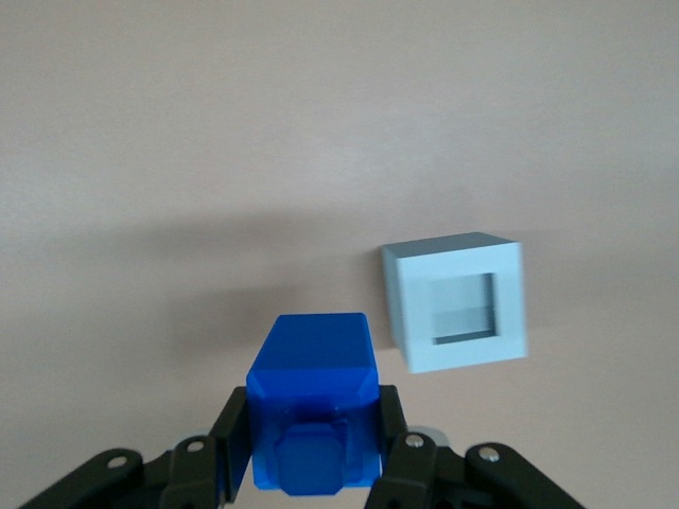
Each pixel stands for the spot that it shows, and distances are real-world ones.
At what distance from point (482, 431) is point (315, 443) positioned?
33.9 cm

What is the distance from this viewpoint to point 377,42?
1.131 ft

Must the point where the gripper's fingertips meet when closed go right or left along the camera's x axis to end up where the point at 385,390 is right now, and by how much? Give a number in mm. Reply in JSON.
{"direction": "right", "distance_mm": 24}

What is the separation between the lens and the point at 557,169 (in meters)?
0.371

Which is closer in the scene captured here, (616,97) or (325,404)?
(325,404)

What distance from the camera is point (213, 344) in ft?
1.239

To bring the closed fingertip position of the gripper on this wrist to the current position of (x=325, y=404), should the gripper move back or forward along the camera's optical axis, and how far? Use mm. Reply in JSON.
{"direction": "back", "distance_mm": 18}

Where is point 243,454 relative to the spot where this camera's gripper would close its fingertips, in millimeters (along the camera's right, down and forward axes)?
(-22, 9, -28)

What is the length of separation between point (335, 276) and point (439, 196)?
0.388 ft

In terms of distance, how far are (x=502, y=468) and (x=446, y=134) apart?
1.031ft

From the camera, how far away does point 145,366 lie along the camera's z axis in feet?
1.237

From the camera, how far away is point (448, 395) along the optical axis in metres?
0.400

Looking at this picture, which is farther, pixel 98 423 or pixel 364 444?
pixel 98 423

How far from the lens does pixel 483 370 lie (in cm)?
39.8

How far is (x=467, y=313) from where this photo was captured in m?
0.315

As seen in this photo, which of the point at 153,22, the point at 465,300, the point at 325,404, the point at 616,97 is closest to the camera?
the point at 325,404

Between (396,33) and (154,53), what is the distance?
0.202m

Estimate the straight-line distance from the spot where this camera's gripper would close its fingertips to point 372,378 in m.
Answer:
0.026

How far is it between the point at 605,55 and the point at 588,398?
0.326 m

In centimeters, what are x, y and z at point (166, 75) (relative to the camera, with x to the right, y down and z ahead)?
(-14.9, -15.0, 33.8)

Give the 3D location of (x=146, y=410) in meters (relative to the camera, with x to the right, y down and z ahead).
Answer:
(-0.187, 0.147, 0.383)

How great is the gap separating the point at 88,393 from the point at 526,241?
0.433 metres

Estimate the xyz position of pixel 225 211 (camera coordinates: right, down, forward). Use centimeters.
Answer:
(-10.4, -3.8, 35.9)

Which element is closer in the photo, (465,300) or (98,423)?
(465,300)

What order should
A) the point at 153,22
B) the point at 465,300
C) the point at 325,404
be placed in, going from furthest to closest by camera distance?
the point at 153,22 → the point at 465,300 → the point at 325,404

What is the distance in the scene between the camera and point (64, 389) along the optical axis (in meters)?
0.375

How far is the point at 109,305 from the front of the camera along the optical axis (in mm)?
366
